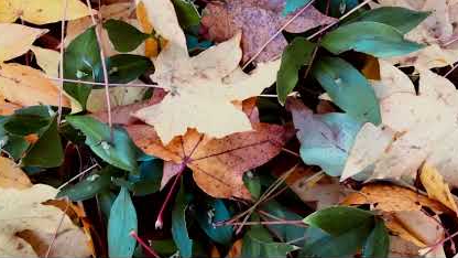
**Question:** Let's figure out how wide the small green leaflet @ (369, 40) is. Use cm. Reply in plain English.
**Answer:** roughly 2.0 cm

**Question:** How much does the small green leaflet @ (369, 40) measure along its longest side (cm)? Reply in plain English.
**Answer:** Approximately 6.5 cm.

